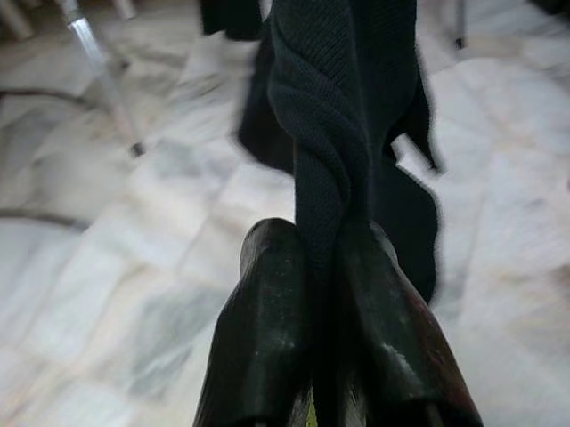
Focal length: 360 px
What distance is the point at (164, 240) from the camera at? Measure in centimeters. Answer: 81.6 centimeters
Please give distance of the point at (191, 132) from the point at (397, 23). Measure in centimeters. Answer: 95.6 centimeters
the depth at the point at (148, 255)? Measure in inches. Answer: 31.6 inches
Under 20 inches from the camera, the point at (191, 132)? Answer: No
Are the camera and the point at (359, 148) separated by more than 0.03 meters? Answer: Yes
